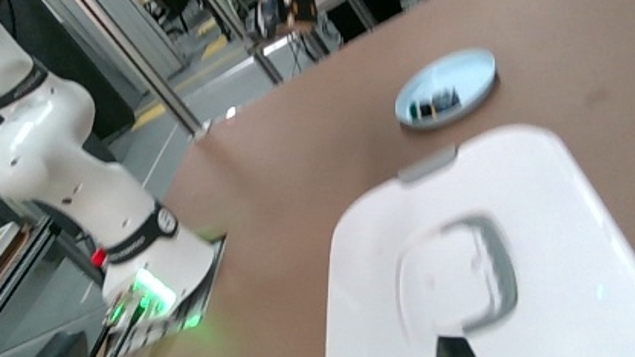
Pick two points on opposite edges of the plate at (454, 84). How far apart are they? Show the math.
Real size: about 18.4 cm
Opposite edges: (396, 115), (495, 65)
Apparent size = sqrt((495 - 396)^2 + (115 - 65)^2) = 111 px
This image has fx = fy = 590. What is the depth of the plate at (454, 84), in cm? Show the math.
Distance from the camera = focal length * real size / apparent size = 590 * 18.4 / 111 = 97.8 cm
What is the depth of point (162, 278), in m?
0.96
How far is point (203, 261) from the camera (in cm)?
100.2
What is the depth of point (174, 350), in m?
0.89
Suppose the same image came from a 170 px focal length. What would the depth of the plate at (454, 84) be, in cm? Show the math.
Distance from the camera = focal length * real size / apparent size = 170 * 18.4 / 111 = 28.2 cm
